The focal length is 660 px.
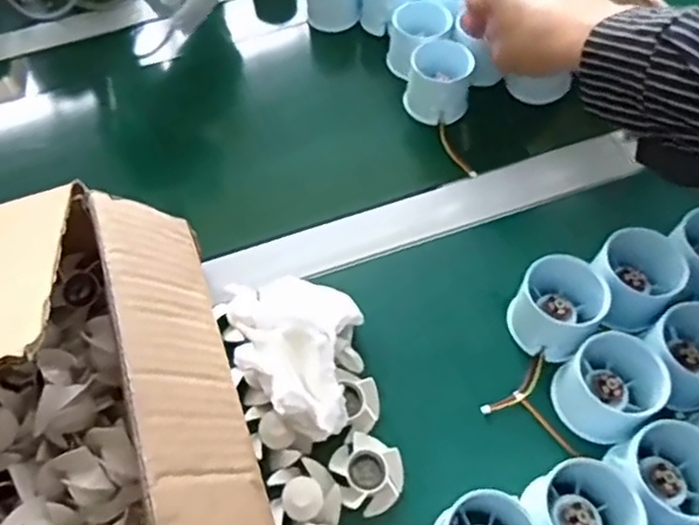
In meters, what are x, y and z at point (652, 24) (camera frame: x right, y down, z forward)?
(0.177, -0.141, 0.397)

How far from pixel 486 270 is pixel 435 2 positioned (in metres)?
0.251

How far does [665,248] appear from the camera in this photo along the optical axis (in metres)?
0.468

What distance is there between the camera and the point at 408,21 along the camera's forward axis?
59.7 centimetres

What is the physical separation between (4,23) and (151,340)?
53.1cm

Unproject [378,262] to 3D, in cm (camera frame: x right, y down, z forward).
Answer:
(2.2, -0.1, 54.5)

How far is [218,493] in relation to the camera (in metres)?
0.342

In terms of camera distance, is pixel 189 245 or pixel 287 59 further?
pixel 287 59

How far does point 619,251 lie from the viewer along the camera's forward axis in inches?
19.33

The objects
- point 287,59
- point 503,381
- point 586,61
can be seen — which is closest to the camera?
point 586,61

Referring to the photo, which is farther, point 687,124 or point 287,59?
point 287,59

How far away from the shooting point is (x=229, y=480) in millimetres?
352

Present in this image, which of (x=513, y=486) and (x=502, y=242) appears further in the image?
(x=502, y=242)

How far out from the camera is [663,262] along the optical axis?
473 millimetres

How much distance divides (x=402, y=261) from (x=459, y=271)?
45 millimetres

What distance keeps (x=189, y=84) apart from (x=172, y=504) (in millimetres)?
628

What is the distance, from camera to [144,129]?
0.851 metres

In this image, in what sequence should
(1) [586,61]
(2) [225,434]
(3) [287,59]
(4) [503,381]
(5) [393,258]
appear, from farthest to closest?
(3) [287,59] → (5) [393,258] → (4) [503,381] → (1) [586,61] → (2) [225,434]

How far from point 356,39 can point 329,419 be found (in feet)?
1.351

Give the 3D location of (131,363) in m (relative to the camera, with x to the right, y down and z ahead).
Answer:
(-0.113, 0.052, 0.339)

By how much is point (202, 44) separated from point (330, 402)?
1.806 ft

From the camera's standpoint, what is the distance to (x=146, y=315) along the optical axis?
0.366 meters

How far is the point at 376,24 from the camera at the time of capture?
0.634 m
